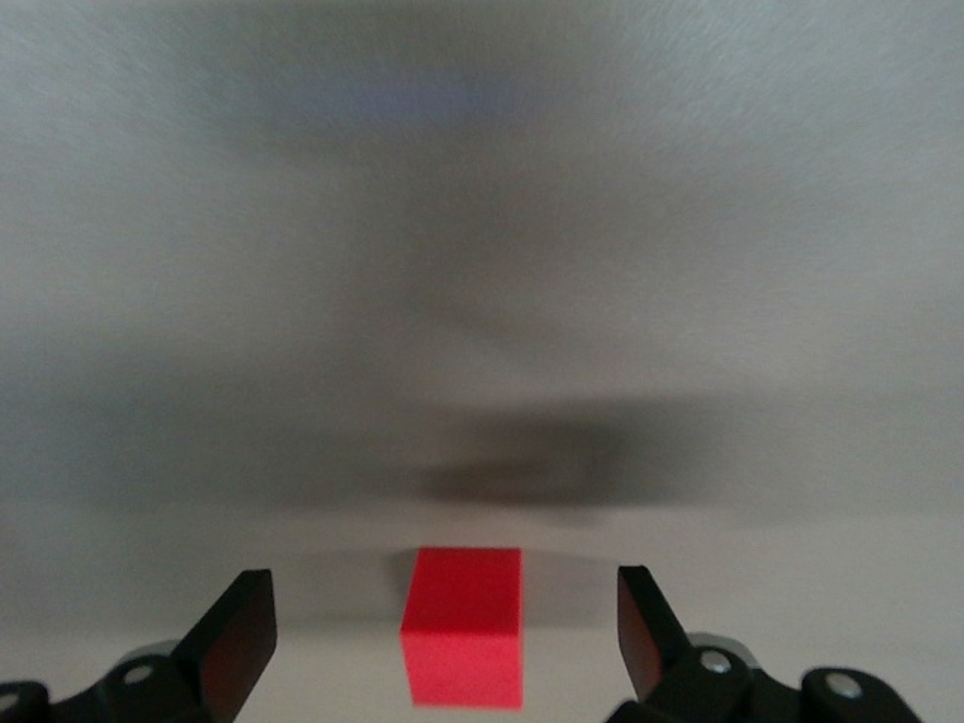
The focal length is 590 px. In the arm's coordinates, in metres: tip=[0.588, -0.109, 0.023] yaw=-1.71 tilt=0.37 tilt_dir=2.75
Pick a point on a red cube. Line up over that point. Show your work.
Red cube: at (463, 609)
Where the gripper would land: (461, 498)
Error right in the picture ≈ 0.002 m
Error up in the picture ≈ -0.023 m
Picture right, in the arm's axes = (cos(yaw), sin(yaw)) = (cos(-1.71), sin(-1.71)) = (-0.139, -0.990)
Picture up, in the arm's axes = (-sin(yaw), cos(yaw)) = (0.990, -0.139)
Move = error right × picture right + error up × picture up = 0.002 × (-0.139, -0.990) + (-0.023) × (0.990, -0.139) = (-0.023, 0.001) m
Goal = tip + move = (0.588, -0.109) + (-0.023, 0.001) = (0.565, -0.108) m
Distance to move = √((-0.023)² + 0.001²) = 0.023 m
Lined up before the move (within 0.02 m)? 0.023 ≥ 0.02, so no
